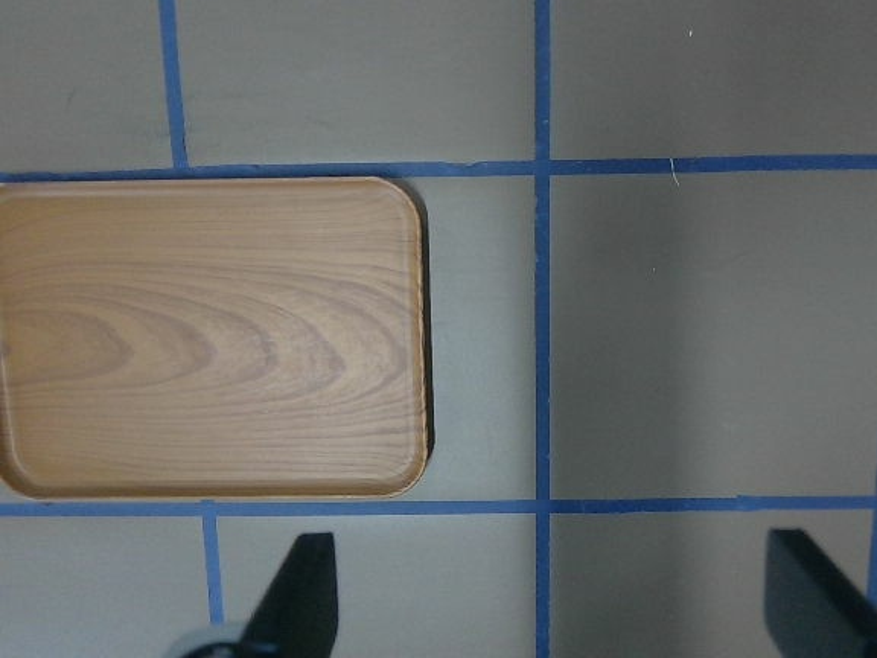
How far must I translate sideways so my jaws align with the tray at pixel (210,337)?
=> left: 20.9 centimeters
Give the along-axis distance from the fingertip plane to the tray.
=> ~33.3 centimeters
